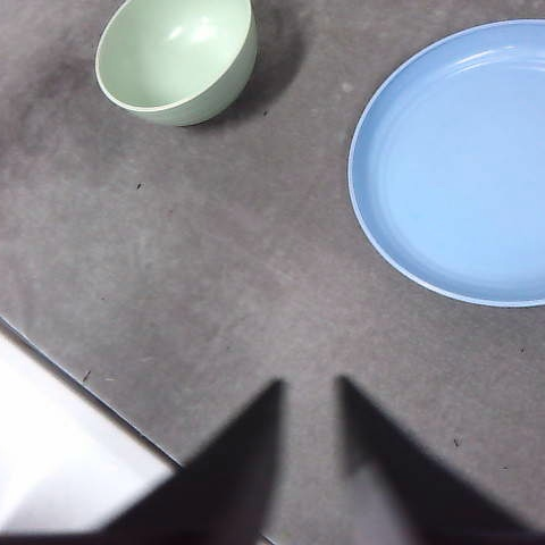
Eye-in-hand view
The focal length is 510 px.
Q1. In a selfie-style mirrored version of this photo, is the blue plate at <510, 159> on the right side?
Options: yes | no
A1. no

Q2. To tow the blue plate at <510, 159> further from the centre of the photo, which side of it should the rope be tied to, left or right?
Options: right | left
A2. right

